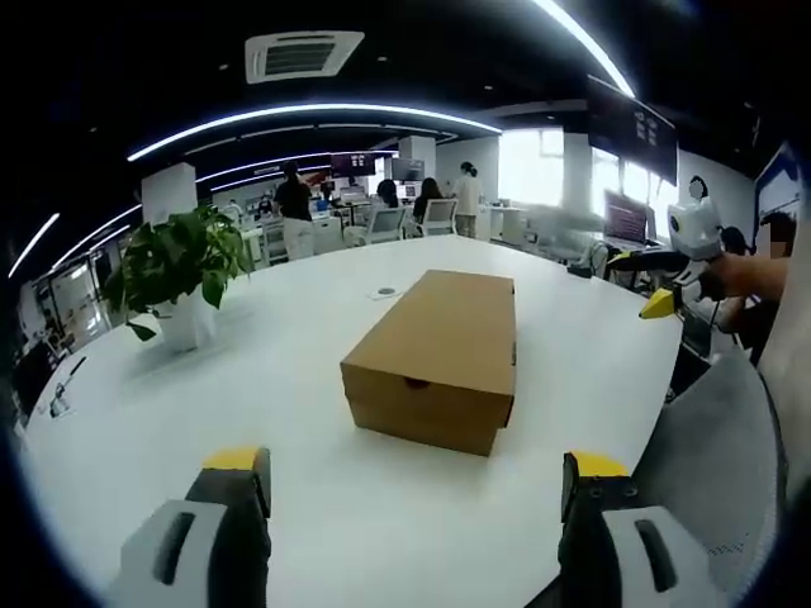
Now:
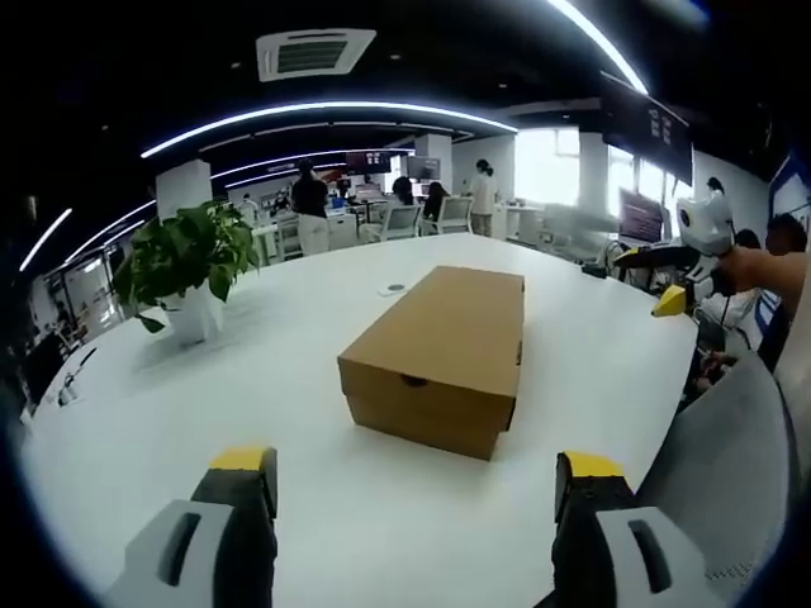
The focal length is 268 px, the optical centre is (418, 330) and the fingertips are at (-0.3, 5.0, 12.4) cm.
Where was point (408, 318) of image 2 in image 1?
[406, 323]
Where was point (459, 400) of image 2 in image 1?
[459, 401]
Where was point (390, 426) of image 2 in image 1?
[392, 427]
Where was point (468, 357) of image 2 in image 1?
[466, 359]
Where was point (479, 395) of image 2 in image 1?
[479, 395]
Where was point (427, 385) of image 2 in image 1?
[429, 387]
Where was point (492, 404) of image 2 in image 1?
[491, 403]
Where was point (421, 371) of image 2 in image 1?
[422, 374]
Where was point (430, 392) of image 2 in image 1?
[431, 393]
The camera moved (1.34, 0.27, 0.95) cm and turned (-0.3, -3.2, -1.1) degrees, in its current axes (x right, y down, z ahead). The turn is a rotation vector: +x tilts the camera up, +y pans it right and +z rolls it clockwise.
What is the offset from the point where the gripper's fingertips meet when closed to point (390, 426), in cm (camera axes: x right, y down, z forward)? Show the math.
In image 1: (392, 427)
Lens distortion: small
Corrected for the turn = (392, 427) rotated by (0.3, 3.2, 1.1) degrees = (405, 425)
Parallax in x = 405 − 390 = 15 px
Pixels from centre = 405 − 418 = -13 px
Depth = (focal length × move right − pixels from centre × move ahead) / parallax = (268 × 1.34 − (-13) × 0.95) / 15 = (359.12 − (-12.35)) / 15 = 371.47 / 15 = 24.8 cm
Right of the camera ≈ -2.7 cm
Down from the camera ≈ 9.3 cm
Offset = (right, down, depth) − fingertips = (-2.7, 9.3, 24.8) − (-0.3, 5.0, 12.4) = (-2.4, 4.3, 12.4) cm
Between the fingers? no
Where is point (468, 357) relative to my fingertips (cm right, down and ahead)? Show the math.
In image 1: (466, 359)
Lens distortion: small
Corrected for the turn = (466, 359) rotated by (0.3, 3.2, 1.1) degrees = (481, 359)
Parallax in x = 481 − 468 = 13 px
Pixels from centre = 481 − 418 = 63 px
Depth = (focal length × move right − pixels from centre × move ahead) / parallax = (268 × 1.34 − 63 × 0.95) / 13 = (359.12 − 59.85) / 13 = 299.27 / 13 = 23.0 cm
Right of the camera = (x − centre x) × depth / focal length = (468 − 418) × 23.0 / 268 = 4.3 cm
Down from the camera = (y − centre y) × depth / focal length = (357 − 330) × 23.0 / 268 = 2.3 cm
Offset = (right, down, depth) − fingertips = (4.3, 2.3, 23.0) − (-0.3, 5.0, 12.4) = (4.6, -2.7, 10.6) cm
Between the fingers? no
